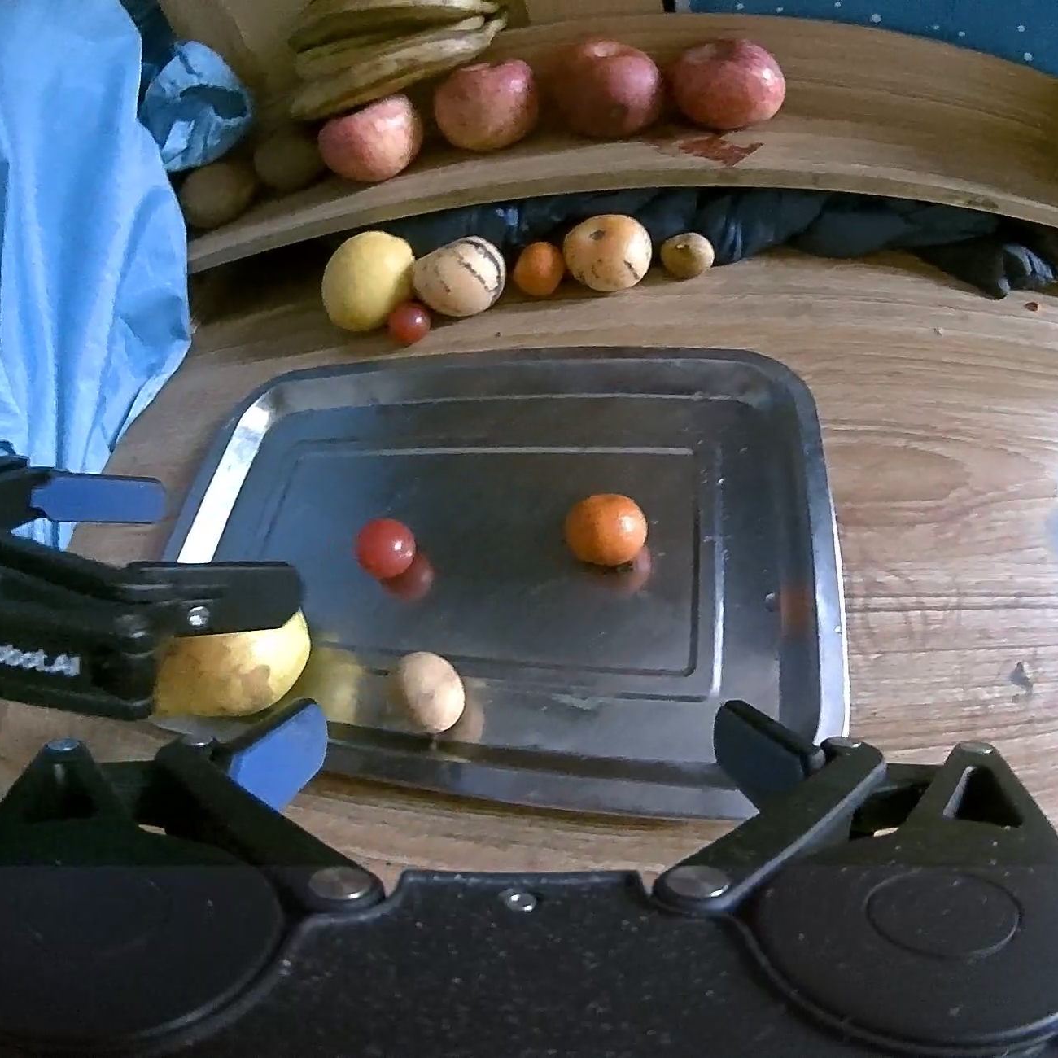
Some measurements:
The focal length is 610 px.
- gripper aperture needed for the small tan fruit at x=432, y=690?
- Just about 21 mm.
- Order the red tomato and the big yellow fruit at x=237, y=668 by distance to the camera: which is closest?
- The big yellow fruit is the nearer one.
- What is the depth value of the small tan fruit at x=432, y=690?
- Looks like 203 mm.
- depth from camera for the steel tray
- Looks like 217 mm.
